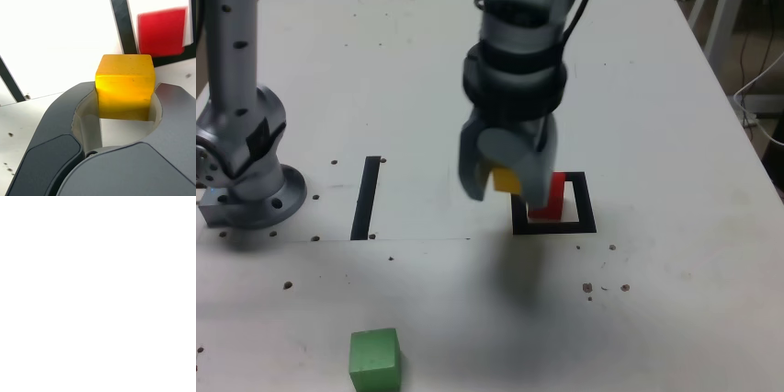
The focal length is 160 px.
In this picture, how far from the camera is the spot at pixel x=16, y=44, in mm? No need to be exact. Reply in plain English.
Somewhere near 217 millimetres.
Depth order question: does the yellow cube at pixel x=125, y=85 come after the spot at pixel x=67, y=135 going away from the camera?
Yes
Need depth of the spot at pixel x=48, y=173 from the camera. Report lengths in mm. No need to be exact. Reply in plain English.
Maybe 61 millimetres.
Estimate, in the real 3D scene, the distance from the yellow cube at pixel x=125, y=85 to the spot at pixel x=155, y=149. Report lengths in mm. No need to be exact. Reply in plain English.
Roughly 53 millimetres in a straight line.
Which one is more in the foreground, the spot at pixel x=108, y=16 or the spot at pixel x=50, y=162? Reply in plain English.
It looks like the spot at pixel x=50, y=162 is nearer.
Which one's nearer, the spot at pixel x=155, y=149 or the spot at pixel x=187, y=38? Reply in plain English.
The spot at pixel x=155, y=149, by the look of it.
